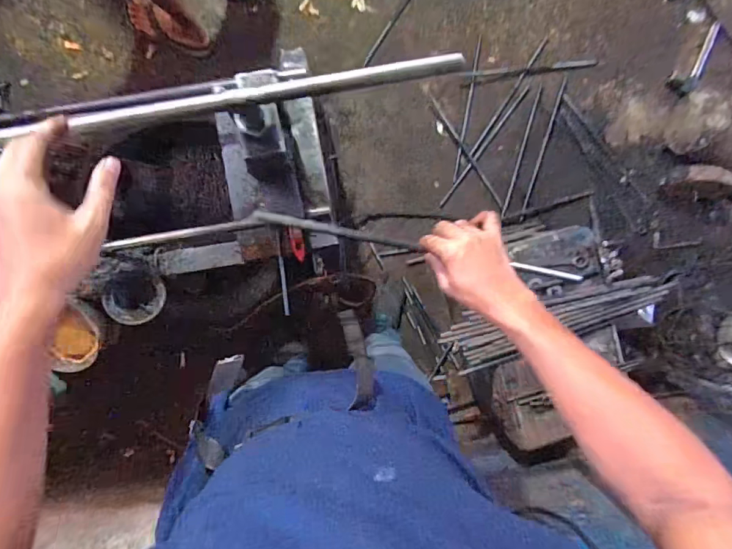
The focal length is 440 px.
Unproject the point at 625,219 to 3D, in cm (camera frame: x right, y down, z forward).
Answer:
(84.7, -17.9, 143.1)

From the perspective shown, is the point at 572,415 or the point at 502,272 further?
the point at 502,272

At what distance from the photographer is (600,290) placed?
1020 mm

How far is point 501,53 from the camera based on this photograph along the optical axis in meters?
1.361

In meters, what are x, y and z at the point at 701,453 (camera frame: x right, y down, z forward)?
(0.258, 0.137, 0.337)

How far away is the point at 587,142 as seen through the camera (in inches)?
55.58

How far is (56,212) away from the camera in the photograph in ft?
1.066

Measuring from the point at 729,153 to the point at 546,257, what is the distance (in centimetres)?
69.8

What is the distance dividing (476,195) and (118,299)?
1044 millimetres

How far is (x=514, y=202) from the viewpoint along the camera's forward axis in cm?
139.3

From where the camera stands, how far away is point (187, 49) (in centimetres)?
127.5

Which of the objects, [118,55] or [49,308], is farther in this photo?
[118,55]

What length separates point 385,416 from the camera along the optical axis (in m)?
0.427

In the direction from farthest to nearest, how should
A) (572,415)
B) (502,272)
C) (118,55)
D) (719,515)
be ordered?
1. (118,55)
2. (502,272)
3. (572,415)
4. (719,515)

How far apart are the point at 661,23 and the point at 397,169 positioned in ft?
3.220

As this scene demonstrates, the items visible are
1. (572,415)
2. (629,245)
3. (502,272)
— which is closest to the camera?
(572,415)

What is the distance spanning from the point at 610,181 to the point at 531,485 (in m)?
0.976

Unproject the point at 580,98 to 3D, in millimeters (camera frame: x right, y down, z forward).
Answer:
(689, -567, 1409)

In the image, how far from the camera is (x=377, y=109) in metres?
1.336

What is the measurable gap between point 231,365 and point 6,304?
0.317m

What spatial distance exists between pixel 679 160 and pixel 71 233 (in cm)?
158.5

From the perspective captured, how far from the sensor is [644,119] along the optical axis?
1.395 m

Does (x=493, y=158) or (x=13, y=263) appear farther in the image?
(x=493, y=158)
